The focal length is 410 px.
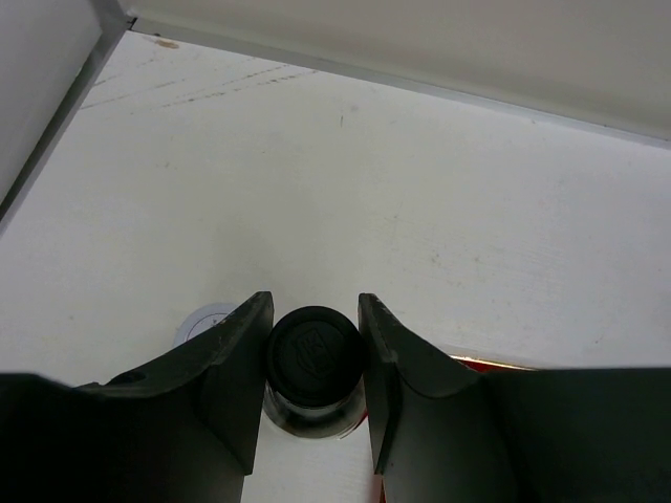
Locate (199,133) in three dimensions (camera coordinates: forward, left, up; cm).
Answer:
(45.3, 14.3, 13.8)

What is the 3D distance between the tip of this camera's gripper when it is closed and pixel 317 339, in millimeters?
26

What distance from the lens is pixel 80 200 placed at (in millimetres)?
417

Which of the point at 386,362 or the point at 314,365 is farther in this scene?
the point at 314,365

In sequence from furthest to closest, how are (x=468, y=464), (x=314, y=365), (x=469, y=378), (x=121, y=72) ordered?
(x=121, y=72) > (x=314, y=365) > (x=469, y=378) > (x=468, y=464)

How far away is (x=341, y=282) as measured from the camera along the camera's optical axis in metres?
0.40

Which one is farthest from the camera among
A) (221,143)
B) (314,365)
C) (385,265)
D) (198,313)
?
(221,143)

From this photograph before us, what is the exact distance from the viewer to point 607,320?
0.40 meters

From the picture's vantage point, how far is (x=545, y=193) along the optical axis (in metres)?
0.45

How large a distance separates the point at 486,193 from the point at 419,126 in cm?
10.9

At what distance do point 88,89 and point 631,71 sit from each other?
610 mm

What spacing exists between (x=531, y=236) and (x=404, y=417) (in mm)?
412

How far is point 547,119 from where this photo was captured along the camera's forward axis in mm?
487

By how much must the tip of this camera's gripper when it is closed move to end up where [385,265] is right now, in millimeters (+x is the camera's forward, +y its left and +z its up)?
(256, -62, 8)

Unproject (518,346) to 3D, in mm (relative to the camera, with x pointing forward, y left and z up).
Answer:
(382, -179, -84)

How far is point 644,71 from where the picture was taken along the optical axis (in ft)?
1.43

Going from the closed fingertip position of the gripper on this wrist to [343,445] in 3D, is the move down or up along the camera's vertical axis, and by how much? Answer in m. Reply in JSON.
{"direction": "down", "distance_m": 0.143}

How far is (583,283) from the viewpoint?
1.340ft

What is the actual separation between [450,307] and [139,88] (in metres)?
0.42

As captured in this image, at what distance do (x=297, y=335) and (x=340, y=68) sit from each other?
1.518 feet

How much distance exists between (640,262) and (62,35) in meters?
0.72

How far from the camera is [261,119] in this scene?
0.46m

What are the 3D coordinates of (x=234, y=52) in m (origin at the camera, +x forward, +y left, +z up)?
(0.501, 0.115, 0.252)

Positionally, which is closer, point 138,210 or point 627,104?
point 138,210

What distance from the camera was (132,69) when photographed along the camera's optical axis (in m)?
0.48

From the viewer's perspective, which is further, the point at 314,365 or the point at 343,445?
the point at 343,445

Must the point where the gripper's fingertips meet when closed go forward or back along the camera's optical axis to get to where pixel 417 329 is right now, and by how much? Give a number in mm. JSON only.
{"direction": "forward", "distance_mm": 234}
